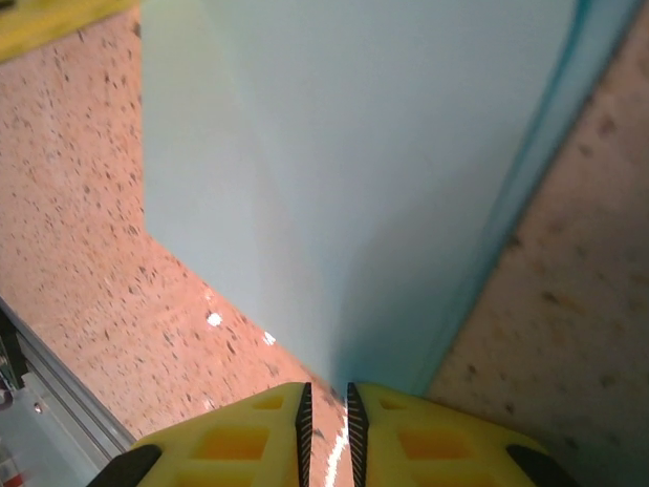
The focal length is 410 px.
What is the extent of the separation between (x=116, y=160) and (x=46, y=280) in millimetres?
133

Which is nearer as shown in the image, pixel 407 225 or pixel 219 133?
pixel 407 225

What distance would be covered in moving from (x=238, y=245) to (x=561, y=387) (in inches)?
2.90

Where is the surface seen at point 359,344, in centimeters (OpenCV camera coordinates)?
(0.7, 2.2, 8.7)

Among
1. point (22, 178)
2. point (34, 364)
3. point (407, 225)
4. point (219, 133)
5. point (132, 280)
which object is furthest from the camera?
point (34, 364)

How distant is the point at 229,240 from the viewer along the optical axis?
104mm

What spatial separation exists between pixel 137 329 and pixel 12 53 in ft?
0.347

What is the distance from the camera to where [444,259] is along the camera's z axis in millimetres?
68

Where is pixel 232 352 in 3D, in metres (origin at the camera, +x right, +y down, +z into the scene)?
(-0.027, 0.032, 0.121)

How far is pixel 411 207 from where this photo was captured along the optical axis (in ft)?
0.227

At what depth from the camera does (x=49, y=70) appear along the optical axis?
13.7 cm

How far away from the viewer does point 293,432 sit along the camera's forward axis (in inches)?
2.64

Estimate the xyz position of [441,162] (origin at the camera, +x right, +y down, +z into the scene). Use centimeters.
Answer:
(1.8, -1.3, 6.3)

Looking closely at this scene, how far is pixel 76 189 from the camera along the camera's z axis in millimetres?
155

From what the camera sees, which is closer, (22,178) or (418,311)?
(418,311)

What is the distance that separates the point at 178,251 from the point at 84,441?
24.6cm

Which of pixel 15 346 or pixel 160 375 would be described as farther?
pixel 15 346

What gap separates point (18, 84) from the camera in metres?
0.157

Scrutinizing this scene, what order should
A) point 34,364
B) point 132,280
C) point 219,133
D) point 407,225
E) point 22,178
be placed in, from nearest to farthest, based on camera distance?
point 407,225 < point 219,133 < point 132,280 < point 22,178 < point 34,364

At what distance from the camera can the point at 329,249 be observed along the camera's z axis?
0.084 metres

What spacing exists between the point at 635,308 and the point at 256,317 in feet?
0.265

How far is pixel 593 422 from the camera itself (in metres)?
0.061

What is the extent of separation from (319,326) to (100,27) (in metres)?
0.099
